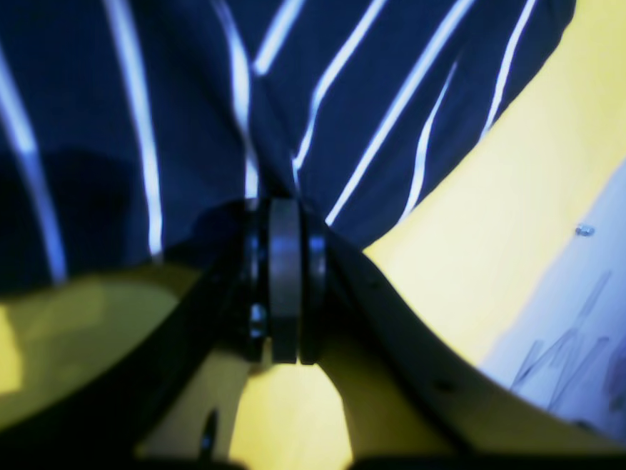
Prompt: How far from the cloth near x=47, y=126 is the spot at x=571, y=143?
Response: Best guess: 321 mm.

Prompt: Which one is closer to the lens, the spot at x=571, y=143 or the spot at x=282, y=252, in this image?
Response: Should be the spot at x=282, y=252.

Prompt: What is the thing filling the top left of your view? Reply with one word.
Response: Cloth

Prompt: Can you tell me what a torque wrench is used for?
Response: A torque wrench is used to tighten bolts or nuts to a set torque.

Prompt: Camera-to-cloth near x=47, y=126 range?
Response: 95 mm or so.

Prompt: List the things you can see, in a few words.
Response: Striped cloth, yellow surface, black gripper, pale scratched area

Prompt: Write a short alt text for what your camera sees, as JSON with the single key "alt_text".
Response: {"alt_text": "A black gripper over dark fabric with white stripes on a yellow surface"}

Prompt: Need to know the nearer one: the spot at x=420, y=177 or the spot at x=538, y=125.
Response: The nearer one is the spot at x=420, y=177.

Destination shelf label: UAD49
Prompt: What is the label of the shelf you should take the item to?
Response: The destination shelf is labelled UAD49.

